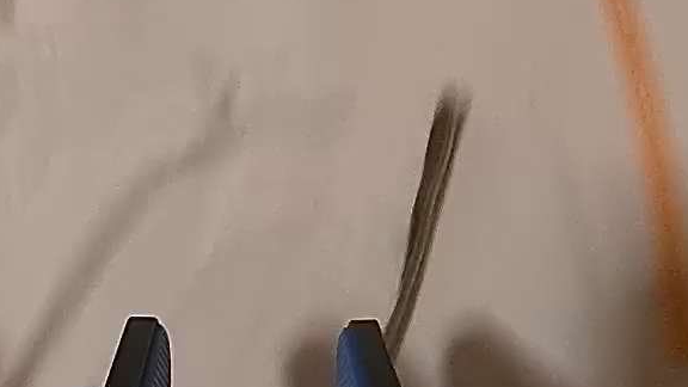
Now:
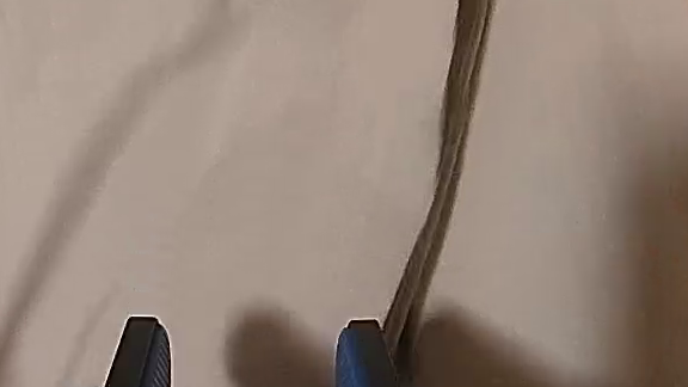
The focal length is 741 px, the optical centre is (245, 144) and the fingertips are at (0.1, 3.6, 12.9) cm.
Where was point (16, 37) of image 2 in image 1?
[29, 125]
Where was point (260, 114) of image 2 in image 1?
[250, 219]
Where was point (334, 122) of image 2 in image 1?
[314, 233]
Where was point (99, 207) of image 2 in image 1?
[100, 291]
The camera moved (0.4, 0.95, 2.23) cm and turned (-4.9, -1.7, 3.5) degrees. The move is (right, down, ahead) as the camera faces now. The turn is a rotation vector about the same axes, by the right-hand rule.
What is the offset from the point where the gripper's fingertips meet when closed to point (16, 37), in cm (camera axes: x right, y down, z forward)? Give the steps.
In image 1: (29, 125)
Lens distortion: too large to triangulate
Depth ≈ 21.0 cm
Right of the camera ≈ -6.8 cm
Down from the camera ≈ -3.2 cm
From the fingertips = (right, down, depth) - fingertips = (-6.8, -3.2, 21.0) - (0.1, 3.6, 12.9) = (-6.9, -6.8, 8.1) cm
Between the fingers? no
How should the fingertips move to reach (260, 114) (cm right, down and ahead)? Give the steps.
In image 1: (250, 219)
Lens distortion: small
With the camera's turn undone = (250, 219) rotated by (4.9, 1.7, -3.5) degrees = (275, 154)
Parallax in y = 154 - 114 = 40 px
Pixels from centre = 154 - 144 = 10 px
Depth = (focal length * move down - pixels from centre * move ahead) / parallax = (741 * 0.95 - 10 * 2.23) / 40 = (703.95 - 22.3) / 40 = 681.65 / 40 = 17.0 cm
Right of the camera = (x - centre x) * depth / focal length = (260 - 245) * 17.0 / 741 = 0.3 cm
Down from the camera = (y - centre y) * depth / focal length = (114 - 144) * 17.0 / 741 = -0.7 cm
From the fingertips = (right, down, depth) - fingertips = (0.3, -0.7, 17.0) - (0.1, 3.6, 12.9) = (0.2, -4.3, 4.1) cm
Between the fingers? no
